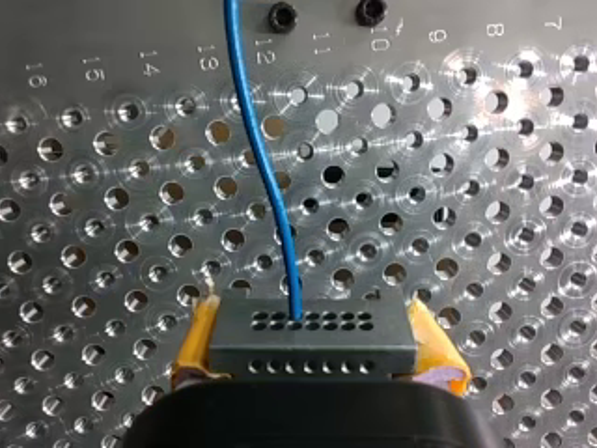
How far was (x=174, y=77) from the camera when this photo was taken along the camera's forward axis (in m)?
0.20

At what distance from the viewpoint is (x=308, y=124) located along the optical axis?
20.3 cm

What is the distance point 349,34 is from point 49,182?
0.12 meters

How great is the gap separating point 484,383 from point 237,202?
124 millimetres

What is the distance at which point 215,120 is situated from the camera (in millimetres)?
202

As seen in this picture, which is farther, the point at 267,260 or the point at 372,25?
the point at 267,260

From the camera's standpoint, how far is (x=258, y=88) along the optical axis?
20.0 cm

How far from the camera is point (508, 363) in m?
0.23

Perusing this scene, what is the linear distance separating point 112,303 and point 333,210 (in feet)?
0.30

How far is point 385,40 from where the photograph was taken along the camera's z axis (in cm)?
19.7

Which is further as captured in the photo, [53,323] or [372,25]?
[53,323]

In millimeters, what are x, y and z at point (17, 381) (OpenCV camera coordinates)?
(-111, 62, 222)

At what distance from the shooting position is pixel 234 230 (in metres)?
0.21

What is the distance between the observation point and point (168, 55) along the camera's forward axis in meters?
0.20

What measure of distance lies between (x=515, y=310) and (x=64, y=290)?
0.17m

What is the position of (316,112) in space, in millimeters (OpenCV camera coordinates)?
(6, -40, 202)
